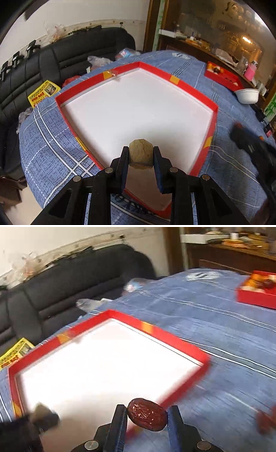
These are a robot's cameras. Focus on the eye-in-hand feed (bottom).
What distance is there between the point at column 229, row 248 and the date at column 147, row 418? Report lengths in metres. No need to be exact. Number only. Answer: 0.96
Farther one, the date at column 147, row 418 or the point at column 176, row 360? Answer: point at column 176, row 360
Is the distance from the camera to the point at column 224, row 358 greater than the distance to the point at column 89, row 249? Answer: No.
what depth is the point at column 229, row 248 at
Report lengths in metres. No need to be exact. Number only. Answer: 0.77
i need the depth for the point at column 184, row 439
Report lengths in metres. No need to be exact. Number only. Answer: 0.08
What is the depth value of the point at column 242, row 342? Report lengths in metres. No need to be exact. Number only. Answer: 0.28
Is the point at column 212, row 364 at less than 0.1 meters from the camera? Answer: No.
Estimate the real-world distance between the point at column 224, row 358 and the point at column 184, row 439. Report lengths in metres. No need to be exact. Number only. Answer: 0.21
